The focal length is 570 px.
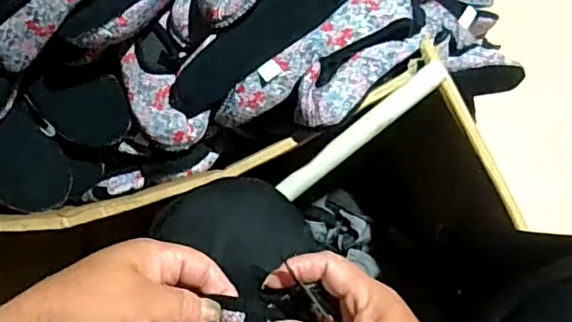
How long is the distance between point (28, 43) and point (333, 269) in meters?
0.438

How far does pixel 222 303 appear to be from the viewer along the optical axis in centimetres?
37.1

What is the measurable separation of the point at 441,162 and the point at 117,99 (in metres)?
0.383

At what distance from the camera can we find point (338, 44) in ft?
2.055

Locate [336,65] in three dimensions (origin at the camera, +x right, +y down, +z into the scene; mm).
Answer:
(54, -104, 622)

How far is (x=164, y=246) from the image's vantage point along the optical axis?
35.9 centimetres

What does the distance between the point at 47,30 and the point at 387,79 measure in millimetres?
382

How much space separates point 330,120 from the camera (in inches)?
22.88

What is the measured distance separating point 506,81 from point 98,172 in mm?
541

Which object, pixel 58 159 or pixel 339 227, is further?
pixel 339 227

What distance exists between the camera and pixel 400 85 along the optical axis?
63.4cm

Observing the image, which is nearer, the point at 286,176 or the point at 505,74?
the point at 286,176

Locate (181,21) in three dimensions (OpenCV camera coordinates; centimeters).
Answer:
(-12.5, -16.6, 65.5)

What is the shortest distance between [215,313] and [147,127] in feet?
1.083

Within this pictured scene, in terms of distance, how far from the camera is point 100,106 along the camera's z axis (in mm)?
670

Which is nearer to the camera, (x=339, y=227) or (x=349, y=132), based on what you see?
(x=349, y=132)

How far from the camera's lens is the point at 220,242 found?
1.392ft

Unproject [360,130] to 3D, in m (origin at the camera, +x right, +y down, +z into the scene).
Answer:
(0.079, -0.035, 0.639)

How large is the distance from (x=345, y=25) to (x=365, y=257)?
0.321 metres

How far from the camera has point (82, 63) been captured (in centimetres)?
65.2

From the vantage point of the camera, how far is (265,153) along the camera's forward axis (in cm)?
61.7
